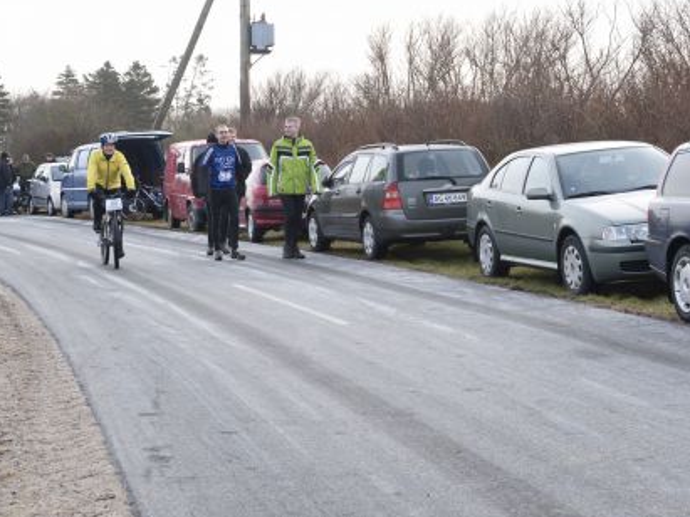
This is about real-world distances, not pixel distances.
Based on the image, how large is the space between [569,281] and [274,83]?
112 ft

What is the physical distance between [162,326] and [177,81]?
27.0 m

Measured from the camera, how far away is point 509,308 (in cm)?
1265

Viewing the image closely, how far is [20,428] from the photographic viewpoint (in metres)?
7.59

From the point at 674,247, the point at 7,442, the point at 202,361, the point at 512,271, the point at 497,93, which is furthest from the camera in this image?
the point at 497,93

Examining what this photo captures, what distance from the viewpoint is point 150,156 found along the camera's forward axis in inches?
1295

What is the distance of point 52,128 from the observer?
2423 inches

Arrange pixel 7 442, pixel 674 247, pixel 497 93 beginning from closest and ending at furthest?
pixel 7 442 < pixel 674 247 < pixel 497 93

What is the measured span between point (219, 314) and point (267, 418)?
5.11 m

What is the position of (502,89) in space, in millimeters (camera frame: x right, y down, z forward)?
(3121, -3336, 24553)

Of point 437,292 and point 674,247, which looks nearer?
point 674,247

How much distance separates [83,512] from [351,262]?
13.4 m

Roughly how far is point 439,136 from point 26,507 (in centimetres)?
2035

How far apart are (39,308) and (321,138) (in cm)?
1910

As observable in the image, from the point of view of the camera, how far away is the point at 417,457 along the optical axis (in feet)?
21.4

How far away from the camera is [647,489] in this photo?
5768mm

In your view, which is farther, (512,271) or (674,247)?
(512,271)

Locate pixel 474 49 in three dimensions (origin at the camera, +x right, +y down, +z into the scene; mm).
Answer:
(4200, -6790, 40305)

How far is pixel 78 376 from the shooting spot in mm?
9248

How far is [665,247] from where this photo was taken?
11609 millimetres

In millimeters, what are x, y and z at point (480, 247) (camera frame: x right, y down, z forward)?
(1763, -142, 16139)

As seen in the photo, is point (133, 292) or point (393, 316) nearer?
point (393, 316)

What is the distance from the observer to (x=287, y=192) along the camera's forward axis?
787 inches
